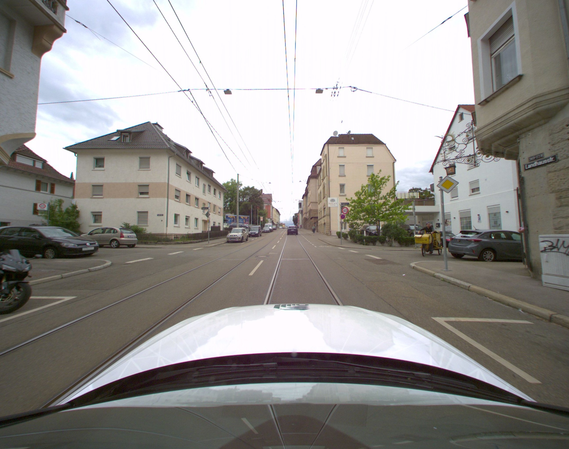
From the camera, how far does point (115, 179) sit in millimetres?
22143

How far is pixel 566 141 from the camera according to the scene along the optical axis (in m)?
4.65

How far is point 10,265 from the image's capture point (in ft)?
12.9

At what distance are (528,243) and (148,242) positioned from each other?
2237 centimetres

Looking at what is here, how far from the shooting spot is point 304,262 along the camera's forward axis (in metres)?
9.00

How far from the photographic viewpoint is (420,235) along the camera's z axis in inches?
426

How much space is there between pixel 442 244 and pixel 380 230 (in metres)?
8.68

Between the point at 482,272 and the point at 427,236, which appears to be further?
the point at 427,236

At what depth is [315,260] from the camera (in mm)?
9511

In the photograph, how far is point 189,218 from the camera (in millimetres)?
27323

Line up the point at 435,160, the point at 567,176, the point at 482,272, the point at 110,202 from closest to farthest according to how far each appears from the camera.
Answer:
the point at 567,176, the point at 482,272, the point at 435,160, the point at 110,202

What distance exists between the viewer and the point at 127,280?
5.92m

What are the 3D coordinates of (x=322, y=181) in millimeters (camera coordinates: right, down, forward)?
(6271, -7721, 39644)

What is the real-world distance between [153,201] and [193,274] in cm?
1899

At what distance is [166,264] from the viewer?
845 cm

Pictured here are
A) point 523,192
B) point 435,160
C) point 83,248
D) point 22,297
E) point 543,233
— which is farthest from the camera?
point 83,248

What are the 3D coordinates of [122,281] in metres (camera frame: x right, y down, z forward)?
(-4.58, 1.59, 5.89)

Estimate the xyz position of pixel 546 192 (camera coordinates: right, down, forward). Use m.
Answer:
(6.07, -0.72, 5.01)

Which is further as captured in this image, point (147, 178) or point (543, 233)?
point (147, 178)

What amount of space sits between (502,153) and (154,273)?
11.6 metres

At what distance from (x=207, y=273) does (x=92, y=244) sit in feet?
25.4

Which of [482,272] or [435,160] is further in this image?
[435,160]

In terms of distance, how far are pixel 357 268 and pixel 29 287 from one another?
814 cm
